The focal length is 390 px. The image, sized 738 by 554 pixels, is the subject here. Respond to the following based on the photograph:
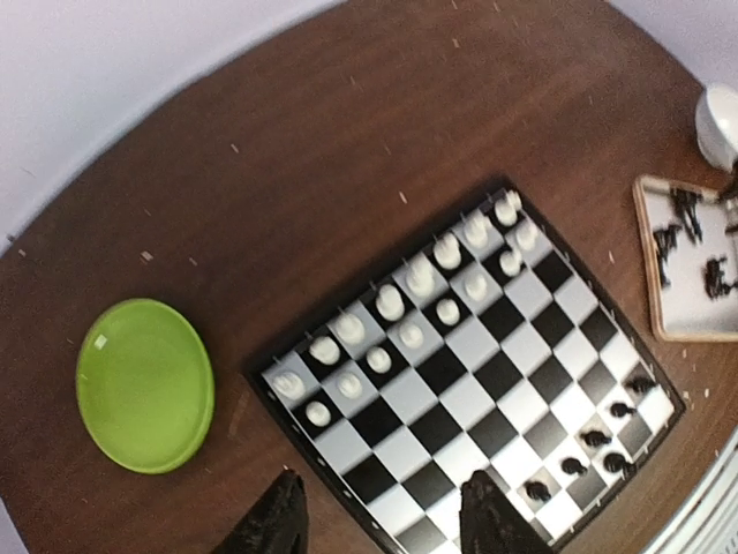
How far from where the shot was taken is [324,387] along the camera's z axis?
286 millimetres

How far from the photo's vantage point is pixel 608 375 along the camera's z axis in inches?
11.10

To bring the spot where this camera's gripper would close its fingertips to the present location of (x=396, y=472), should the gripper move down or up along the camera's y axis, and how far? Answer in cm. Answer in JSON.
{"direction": "down", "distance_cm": 8.5}

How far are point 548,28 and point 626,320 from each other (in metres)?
0.387

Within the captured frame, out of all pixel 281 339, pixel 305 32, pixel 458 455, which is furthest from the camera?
pixel 305 32

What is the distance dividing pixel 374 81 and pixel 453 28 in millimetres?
139

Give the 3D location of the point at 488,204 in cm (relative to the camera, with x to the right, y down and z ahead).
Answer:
(9.3, -7.2, 32.0)

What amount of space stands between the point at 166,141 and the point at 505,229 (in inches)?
14.34

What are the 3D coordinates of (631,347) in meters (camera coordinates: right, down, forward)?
(0.219, 0.052, 0.287)

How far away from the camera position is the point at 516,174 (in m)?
0.346

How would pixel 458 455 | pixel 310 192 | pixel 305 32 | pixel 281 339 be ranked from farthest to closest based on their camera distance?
pixel 305 32, pixel 310 192, pixel 281 339, pixel 458 455

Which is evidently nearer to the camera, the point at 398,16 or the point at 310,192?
the point at 310,192

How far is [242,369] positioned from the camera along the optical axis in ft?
1.002

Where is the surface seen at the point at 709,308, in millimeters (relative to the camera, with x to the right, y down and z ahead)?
(349, 21, 309)

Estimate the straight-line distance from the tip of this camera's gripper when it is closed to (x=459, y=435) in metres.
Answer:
0.199

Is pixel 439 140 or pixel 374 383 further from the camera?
pixel 439 140

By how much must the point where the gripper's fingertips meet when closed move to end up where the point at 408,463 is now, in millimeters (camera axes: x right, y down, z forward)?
(21, 78, 177)

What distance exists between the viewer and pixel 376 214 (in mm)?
337

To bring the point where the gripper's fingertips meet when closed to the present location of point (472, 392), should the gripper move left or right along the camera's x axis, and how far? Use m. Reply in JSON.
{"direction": "right", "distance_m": 0.069}

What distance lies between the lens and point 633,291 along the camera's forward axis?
316 mm

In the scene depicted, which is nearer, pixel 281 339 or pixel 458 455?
pixel 458 455

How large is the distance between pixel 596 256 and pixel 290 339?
0.283m

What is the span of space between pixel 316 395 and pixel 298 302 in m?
0.080

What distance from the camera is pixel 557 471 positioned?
0.264m

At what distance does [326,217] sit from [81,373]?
0.279 meters

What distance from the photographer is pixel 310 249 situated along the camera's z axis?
33.0cm

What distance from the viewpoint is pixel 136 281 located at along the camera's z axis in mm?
327
